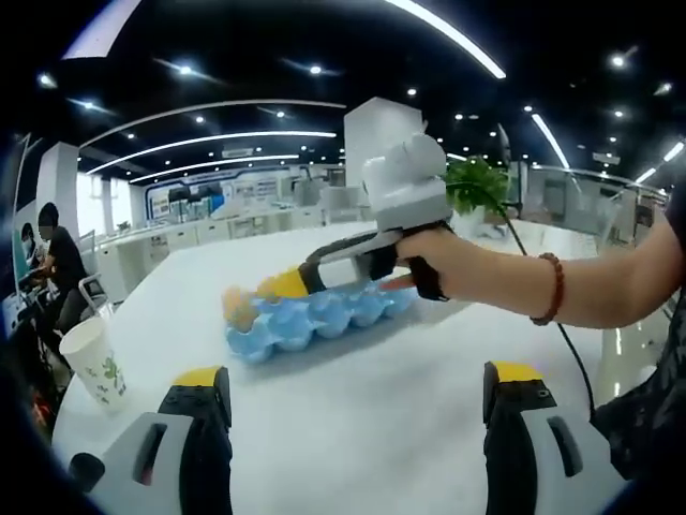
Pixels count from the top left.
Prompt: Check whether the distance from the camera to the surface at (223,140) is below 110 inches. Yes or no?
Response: no

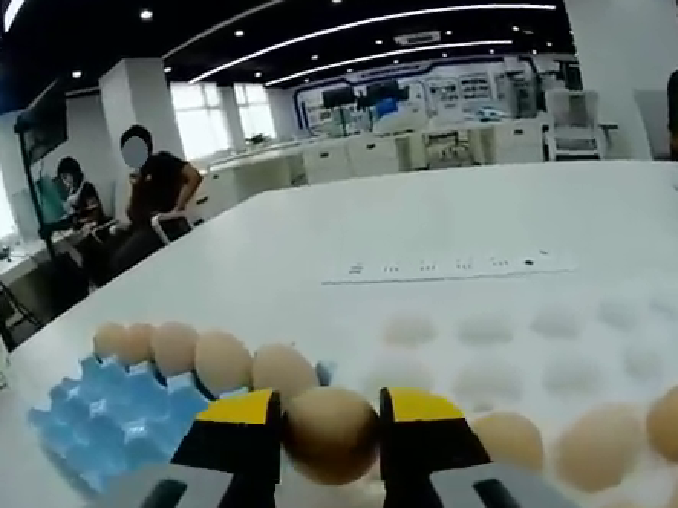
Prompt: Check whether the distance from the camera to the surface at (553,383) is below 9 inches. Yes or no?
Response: yes

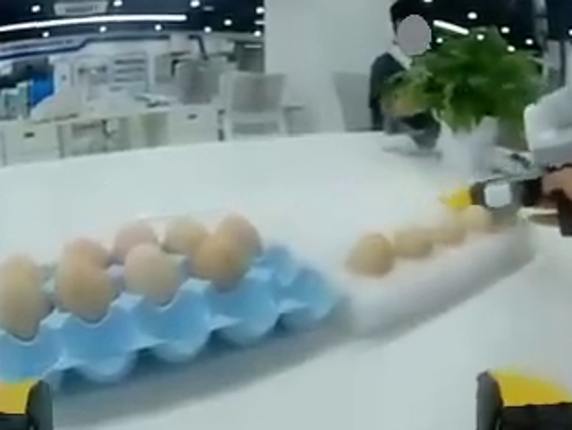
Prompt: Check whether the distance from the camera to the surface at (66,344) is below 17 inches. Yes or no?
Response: yes

